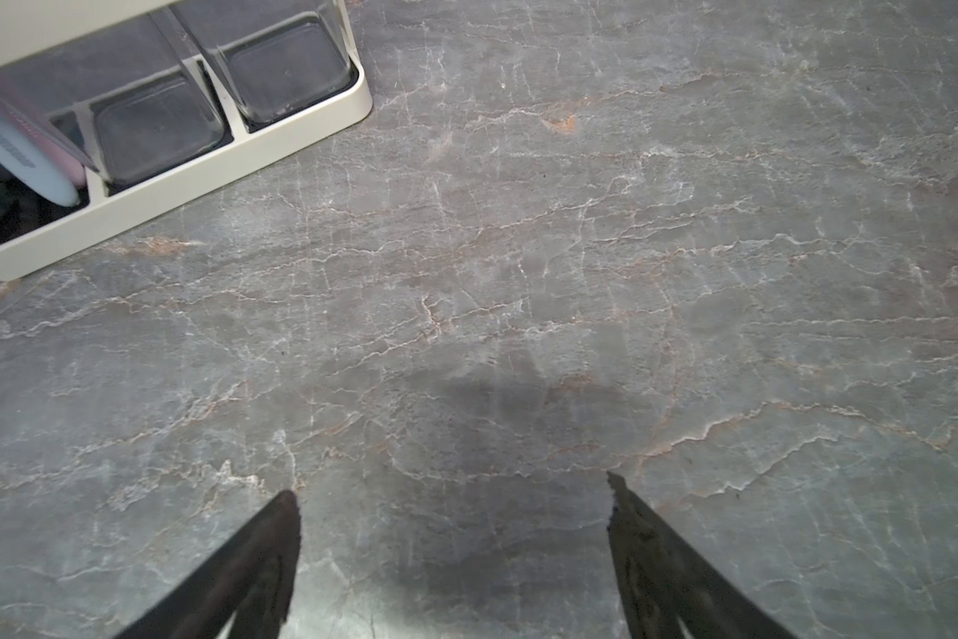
if the hand moves 30 cm straight ahead, does it still fall short of the holder at (187, 185)
(Y/N) N
Estimate how far the holder at (187, 185) sits to the left or right of the gripper tips. left: 14.9 cm
In the picture from the camera on the wrist, what's the up/down difference between the holder at (187, 185) and the gripper's direction line? up: 5.7 cm
